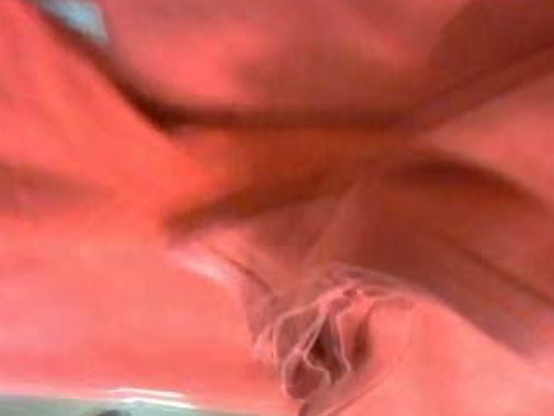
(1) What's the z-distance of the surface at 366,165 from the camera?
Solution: ~150 millimeters
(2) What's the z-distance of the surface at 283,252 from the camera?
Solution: ~159 millimeters
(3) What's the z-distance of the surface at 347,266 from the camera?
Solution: ~152 millimeters
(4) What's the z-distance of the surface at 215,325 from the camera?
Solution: ~193 millimeters
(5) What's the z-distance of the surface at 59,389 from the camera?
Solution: ~233 millimeters
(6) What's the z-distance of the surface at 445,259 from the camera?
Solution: ~145 millimeters
